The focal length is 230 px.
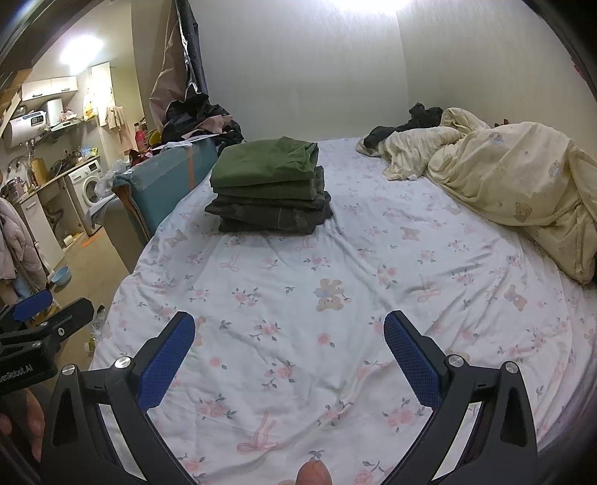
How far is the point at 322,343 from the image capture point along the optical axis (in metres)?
0.305

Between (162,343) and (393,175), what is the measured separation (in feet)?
2.946

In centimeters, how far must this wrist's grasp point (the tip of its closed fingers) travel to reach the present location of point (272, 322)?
23.3

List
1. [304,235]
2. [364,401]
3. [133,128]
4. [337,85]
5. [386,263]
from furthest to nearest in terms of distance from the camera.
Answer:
[133,128], [337,85], [304,235], [386,263], [364,401]

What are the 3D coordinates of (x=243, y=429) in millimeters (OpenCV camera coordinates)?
(-54, 212, 204)

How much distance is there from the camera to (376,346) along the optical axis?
0.283 m

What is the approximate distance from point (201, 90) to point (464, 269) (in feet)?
4.293

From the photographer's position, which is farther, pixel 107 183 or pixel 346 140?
pixel 346 140

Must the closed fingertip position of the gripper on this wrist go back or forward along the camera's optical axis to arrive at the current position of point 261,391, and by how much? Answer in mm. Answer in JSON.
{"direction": "forward", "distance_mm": 120}

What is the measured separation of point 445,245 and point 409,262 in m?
0.119

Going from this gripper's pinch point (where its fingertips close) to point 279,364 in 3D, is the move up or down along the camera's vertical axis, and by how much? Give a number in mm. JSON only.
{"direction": "down", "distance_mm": 120}

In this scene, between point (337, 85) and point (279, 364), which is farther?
point (337, 85)

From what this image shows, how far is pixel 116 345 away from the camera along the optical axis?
28.9cm

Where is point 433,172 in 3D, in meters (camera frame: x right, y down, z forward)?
(0.540, -0.286, 0.709)

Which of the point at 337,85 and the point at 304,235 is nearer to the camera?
the point at 304,235

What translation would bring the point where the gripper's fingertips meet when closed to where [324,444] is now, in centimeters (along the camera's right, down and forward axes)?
(3.7, 17.9, 5.3)

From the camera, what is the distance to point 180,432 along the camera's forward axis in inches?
7.66

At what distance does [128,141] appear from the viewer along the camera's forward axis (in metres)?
2.208

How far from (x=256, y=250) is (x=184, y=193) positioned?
0.503m

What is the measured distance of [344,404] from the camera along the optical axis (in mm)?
222

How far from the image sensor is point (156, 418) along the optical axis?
0.205 metres

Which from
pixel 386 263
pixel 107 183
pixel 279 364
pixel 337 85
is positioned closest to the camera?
pixel 279 364

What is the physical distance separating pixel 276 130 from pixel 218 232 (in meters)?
1.267

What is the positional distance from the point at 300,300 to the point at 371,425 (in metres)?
0.232

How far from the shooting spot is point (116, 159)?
2.201 m

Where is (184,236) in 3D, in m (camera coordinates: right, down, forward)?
(-0.289, -0.032, 0.583)

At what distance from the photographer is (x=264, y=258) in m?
0.485
